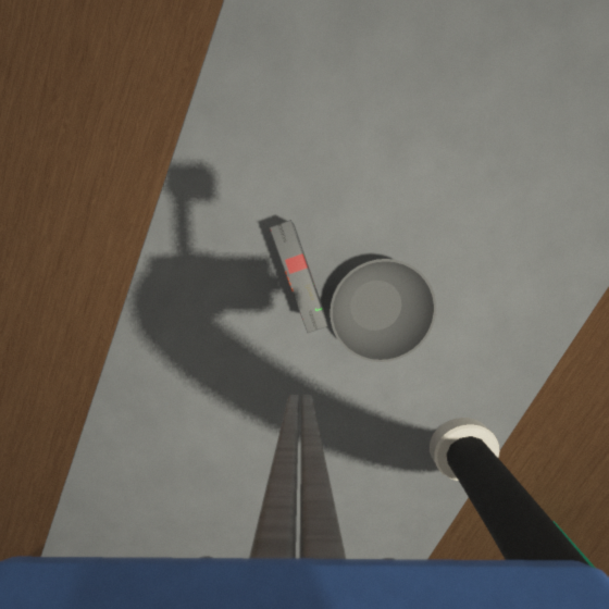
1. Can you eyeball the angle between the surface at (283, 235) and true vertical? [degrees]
90
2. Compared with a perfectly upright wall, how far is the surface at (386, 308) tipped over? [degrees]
90
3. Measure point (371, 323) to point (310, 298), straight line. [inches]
5
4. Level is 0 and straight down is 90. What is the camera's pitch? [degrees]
78
